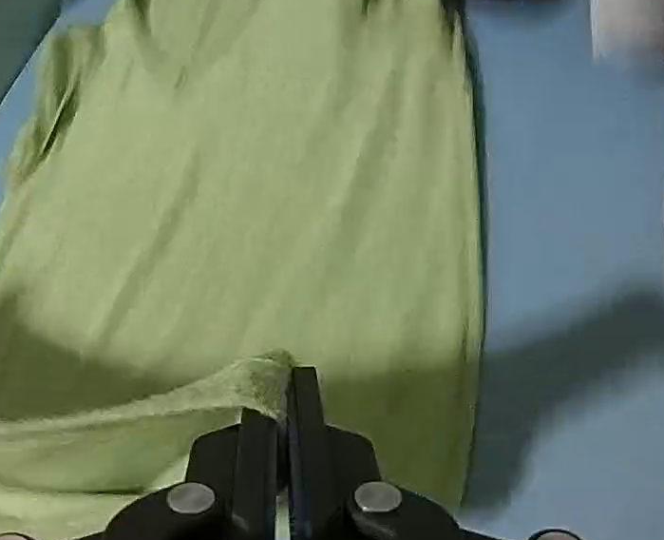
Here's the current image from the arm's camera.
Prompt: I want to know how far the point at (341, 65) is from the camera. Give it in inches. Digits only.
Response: 14.4

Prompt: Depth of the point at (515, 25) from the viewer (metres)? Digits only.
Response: 0.312

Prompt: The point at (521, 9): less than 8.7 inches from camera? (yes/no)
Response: No

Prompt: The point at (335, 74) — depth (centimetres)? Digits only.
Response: 36.5

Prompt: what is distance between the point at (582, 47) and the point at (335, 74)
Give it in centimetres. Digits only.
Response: 15.9

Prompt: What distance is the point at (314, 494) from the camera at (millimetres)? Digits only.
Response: 87

